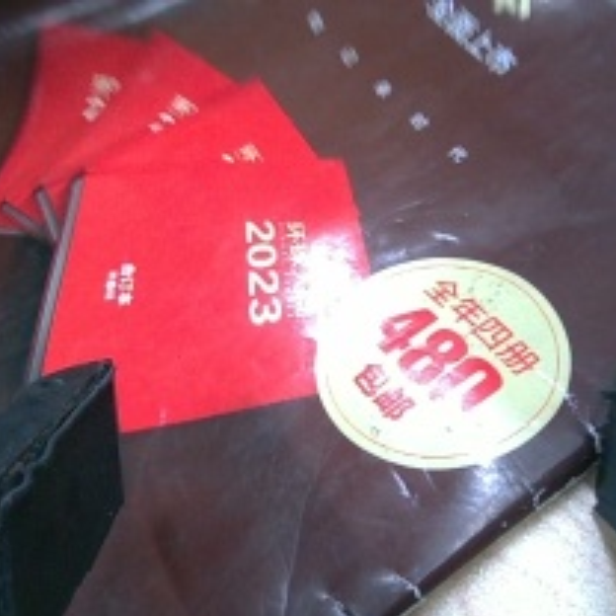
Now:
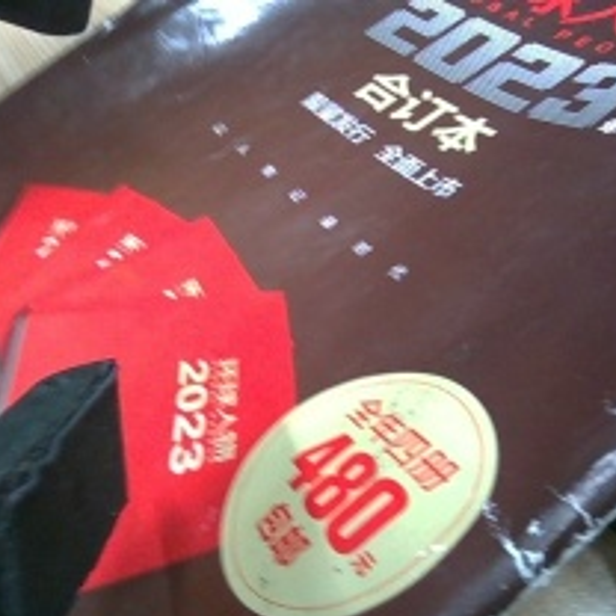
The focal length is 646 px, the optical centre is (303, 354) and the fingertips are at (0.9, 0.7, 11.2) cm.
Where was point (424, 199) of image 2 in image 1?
[480, 73]
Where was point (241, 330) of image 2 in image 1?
[304, 196]
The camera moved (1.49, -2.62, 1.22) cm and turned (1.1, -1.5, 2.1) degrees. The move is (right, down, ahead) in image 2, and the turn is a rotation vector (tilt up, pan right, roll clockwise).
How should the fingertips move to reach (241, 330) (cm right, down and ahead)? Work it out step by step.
Match in image 1: (304, 196)
Lens distortion: small
Corrected for the turn = (304, 196) rotated by (-1.1, 1.5, -2.1) degrees = (315, 209)
Parallax in y = 209 - 330 = -121 px
Pixels from centre = 209 - 354 = -145 px
Depth = (focal length × move down - pixels from centre × move ahead) / parallax = (646 × (-2.62) - (-145) × 1.22) / (-121) = (-1692.52 - (-176.9)) / (-121) = -1515.62 / (-121) = 12.5 cm
Right of the camera = (x - centre x) × depth / focal length = (241 - 303) × 12.5 / 646 = -1.2 cm
Down from the camera = (y - centre y) × depth / focal length = (330 - 354) × 12.5 / 646 = -0.5 cm
From the fingertips = (right, down, depth) - fingertips = (-1.2, -0.5, 12.5) - (0.9, 0.7, 11.2) = (-2.1, -1.2, 1.3) cm
Between the fingers? no
